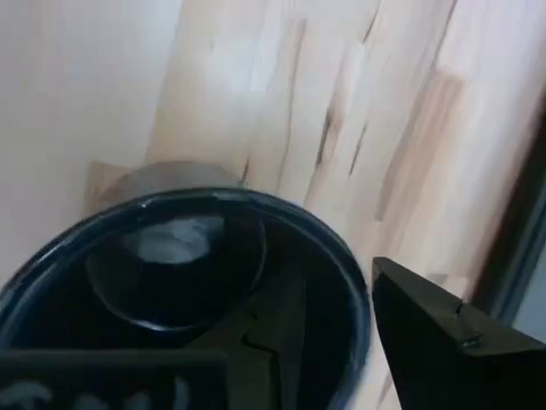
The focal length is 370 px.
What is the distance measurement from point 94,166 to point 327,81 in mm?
113

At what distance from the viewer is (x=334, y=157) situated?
0.192m

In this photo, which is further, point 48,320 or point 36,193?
point 36,193

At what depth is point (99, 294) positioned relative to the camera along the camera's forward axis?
127mm

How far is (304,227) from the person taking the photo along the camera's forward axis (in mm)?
96

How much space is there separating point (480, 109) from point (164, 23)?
0.590 ft

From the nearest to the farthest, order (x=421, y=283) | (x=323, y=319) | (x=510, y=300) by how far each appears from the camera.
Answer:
1. (x=421, y=283)
2. (x=323, y=319)
3. (x=510, y=300)

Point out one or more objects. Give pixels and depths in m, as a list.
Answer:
- mug (165, 262): 0.158 m

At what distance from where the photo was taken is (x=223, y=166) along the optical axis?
177 millimetres

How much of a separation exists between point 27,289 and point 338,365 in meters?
0.087

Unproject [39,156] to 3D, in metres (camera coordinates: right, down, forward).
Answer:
(-0.093, -0.019, 0.154)

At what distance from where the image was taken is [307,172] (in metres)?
0.190

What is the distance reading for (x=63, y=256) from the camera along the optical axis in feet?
0.269

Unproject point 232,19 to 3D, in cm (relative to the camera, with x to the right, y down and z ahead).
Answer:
(-1.7, -8.0, 16.1)

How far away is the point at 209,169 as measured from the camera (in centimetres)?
17.5

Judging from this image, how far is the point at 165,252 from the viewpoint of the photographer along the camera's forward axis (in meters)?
0.158

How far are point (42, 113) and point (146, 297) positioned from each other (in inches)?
3.26

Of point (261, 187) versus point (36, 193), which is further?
point (261, 187)
